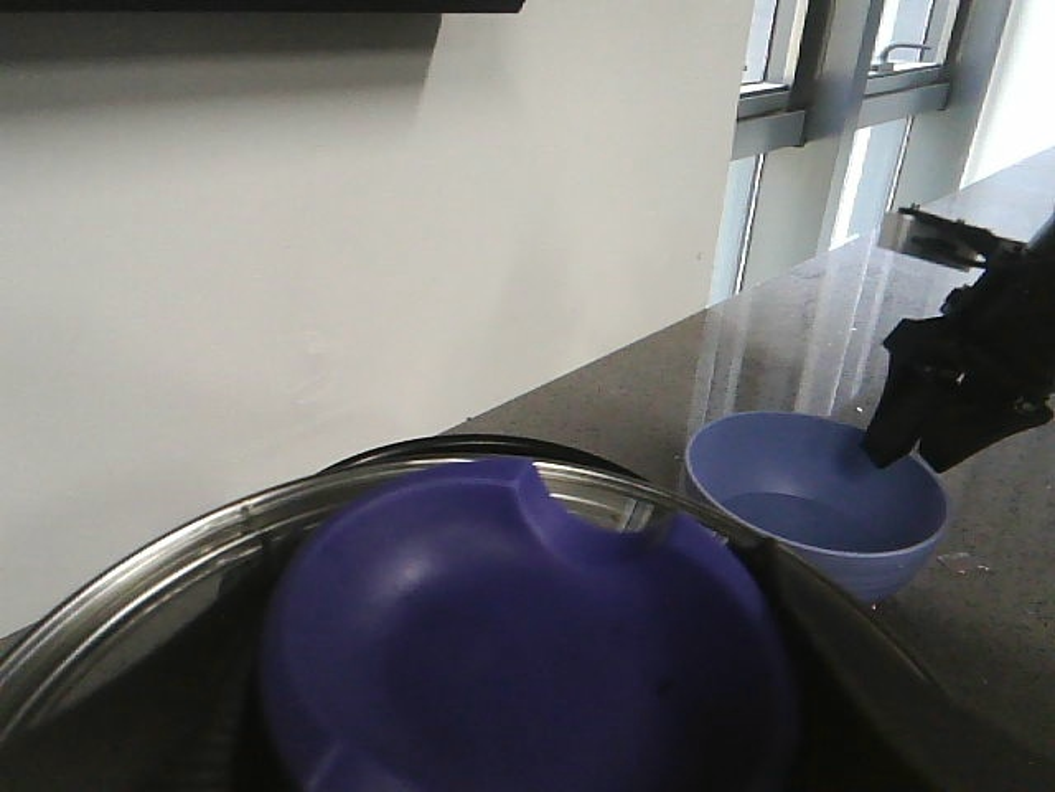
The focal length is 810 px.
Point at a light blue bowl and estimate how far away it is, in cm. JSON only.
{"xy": [793, 474], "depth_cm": 54.9}
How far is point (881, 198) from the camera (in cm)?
211.1
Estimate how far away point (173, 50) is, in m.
0.380
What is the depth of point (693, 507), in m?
0.194
